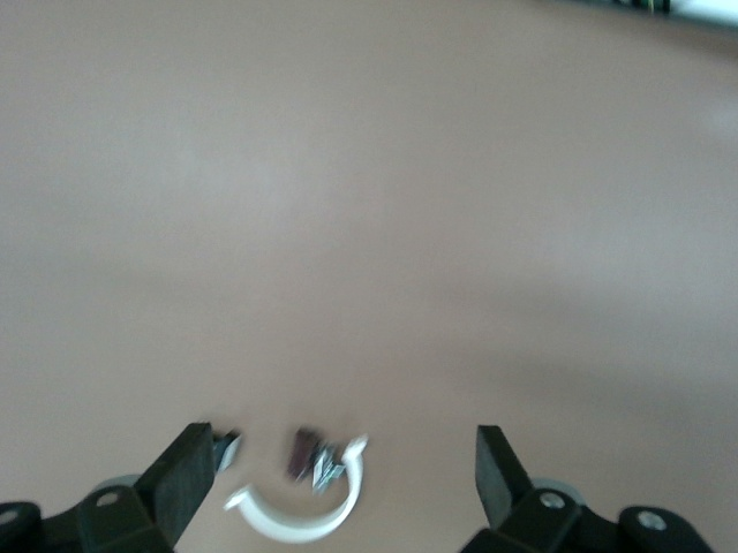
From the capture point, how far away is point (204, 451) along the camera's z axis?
143 mm

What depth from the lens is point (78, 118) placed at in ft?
1.825

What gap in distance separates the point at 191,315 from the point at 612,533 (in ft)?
1.829

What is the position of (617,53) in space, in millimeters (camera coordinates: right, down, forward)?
(286, -267, 518)

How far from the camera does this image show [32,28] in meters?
0.547

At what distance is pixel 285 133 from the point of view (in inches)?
21.50

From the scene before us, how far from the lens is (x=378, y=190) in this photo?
548 mm

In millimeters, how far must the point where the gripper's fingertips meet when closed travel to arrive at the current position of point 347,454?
433

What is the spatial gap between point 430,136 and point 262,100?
0.688 feet

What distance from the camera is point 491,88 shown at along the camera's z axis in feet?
1.735

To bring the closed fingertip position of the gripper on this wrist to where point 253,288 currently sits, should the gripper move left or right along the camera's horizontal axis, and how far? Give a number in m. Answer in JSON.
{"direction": "left", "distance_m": 0.142}

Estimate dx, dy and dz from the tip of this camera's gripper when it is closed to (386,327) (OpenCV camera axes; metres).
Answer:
(0.028, -0.004, 0.402)

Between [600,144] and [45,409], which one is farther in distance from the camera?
[45,409]

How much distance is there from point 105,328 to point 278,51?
41.8 cm

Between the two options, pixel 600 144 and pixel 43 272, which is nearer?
pixel 600 144

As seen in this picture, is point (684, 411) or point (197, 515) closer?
point (684, 411)

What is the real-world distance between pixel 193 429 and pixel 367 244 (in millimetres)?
426

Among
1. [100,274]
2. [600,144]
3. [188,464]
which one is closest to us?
[188,464]

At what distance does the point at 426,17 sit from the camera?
0.523m

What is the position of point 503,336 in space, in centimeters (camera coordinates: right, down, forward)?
(16.4, 7.0, 56.0)

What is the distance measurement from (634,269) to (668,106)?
0.194 metres

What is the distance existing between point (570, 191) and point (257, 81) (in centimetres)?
40.2

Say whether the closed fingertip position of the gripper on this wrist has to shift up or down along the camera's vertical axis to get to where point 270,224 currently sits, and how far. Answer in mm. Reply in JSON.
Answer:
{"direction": "up", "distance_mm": 134}

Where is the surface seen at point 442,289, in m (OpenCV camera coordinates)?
(0.087, 0.010, 0.558)

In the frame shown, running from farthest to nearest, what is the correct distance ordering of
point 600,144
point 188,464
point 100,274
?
point 100,274, point 600,144, point 188,464

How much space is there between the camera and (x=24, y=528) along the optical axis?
0.094m

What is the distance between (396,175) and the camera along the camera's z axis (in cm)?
54.5
